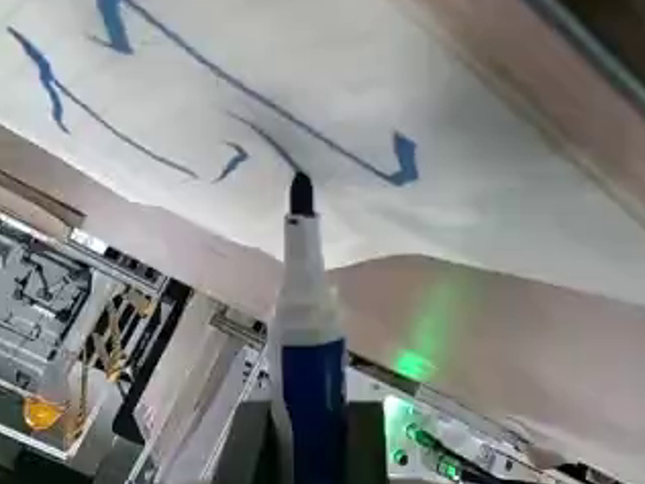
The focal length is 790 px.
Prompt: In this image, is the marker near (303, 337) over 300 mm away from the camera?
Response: No

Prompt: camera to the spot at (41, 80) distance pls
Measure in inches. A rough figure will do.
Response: The camera is 6 in from the spot at (41, 80).

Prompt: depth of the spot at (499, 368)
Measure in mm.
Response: Roughly 345 mm.

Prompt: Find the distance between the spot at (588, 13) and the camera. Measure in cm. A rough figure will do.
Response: Close to 7 cm.

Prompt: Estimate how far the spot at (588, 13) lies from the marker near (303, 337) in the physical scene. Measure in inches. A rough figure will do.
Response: About 3 in apart.

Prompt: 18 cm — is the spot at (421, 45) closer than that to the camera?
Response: Yes

